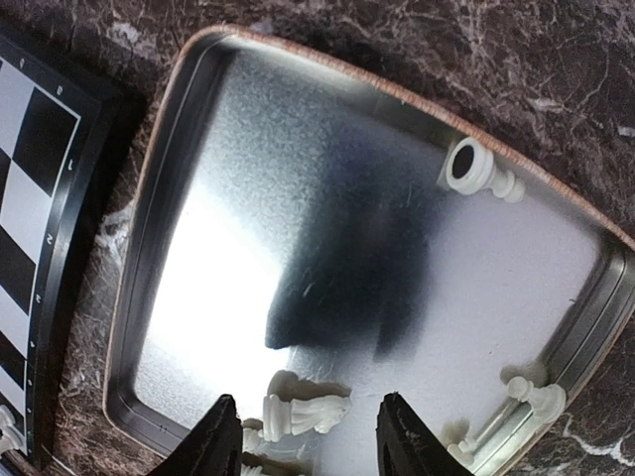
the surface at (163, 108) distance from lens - 8.3 centimetres
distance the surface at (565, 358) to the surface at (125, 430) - 18.9 centimetres
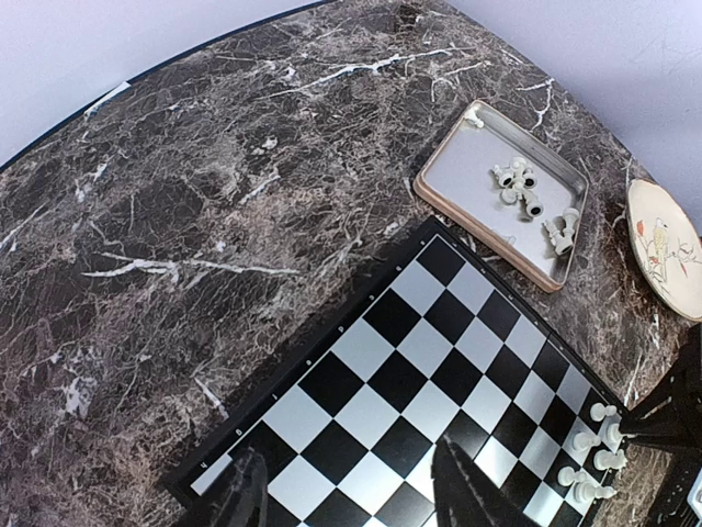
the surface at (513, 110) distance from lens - 41.4 centimetres
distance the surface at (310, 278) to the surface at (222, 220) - 8.4 centimetres
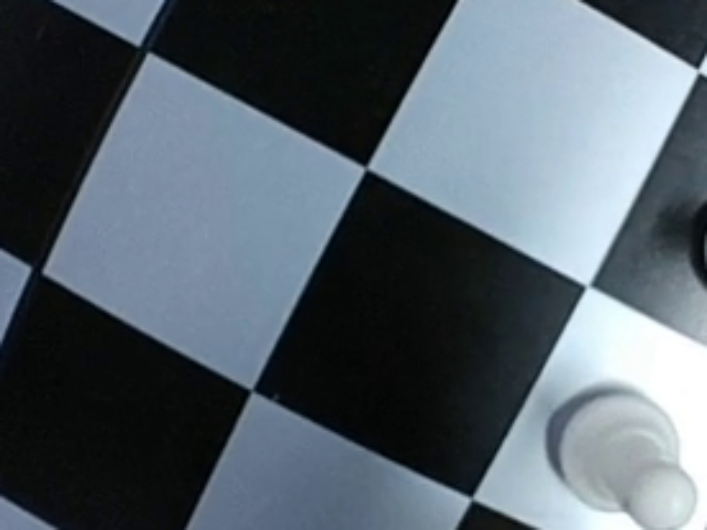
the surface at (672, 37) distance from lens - 10.5 centimetres
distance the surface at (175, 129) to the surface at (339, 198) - 2.2 centimetres
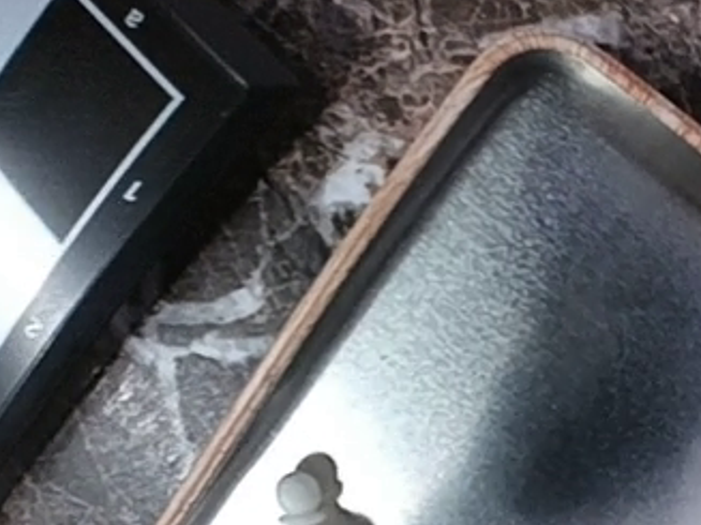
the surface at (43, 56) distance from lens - 11.6 centimetres
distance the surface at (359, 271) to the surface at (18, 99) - 6.7 centimetres
